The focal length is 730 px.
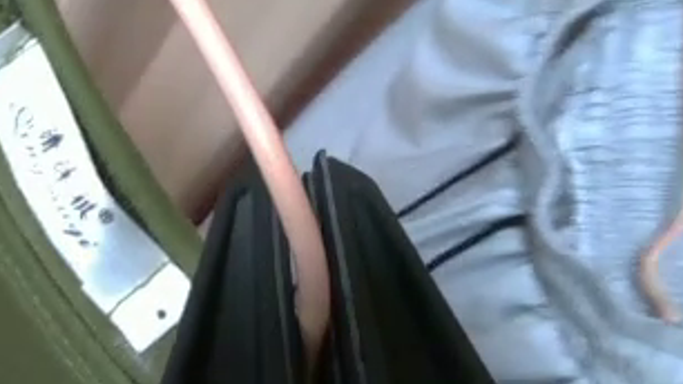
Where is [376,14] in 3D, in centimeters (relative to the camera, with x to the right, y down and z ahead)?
(2.8, -15.1, 63.0)

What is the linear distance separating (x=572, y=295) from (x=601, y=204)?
52mm

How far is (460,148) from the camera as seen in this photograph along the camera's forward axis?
45.4 cm

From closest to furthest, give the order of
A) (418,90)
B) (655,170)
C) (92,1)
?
(655,170), (418,90), (92,1)

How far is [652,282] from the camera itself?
0.33 m

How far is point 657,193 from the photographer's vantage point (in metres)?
0.35

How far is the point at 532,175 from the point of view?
37.7 cm

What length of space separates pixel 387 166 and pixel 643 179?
202 mm

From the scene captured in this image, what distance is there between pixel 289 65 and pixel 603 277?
0.39m

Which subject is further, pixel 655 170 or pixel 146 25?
pixel 146 25

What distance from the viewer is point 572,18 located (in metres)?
0.41

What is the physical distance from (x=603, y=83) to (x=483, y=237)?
99 millimetres

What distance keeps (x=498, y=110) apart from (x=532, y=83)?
0.04 m

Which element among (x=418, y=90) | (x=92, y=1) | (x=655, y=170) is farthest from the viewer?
(x=92, y=1)

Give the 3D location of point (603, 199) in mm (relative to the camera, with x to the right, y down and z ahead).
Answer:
(122, 4, 356)

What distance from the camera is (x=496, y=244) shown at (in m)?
0.38

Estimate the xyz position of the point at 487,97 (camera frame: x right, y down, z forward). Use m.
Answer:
(0.086, -0.056, 0.451)

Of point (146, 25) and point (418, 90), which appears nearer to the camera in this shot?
point (418, 90)

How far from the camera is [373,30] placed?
0.65 meters

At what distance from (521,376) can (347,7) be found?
0.37 metres

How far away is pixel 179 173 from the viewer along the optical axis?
814mm

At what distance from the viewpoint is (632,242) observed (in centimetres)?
34.4
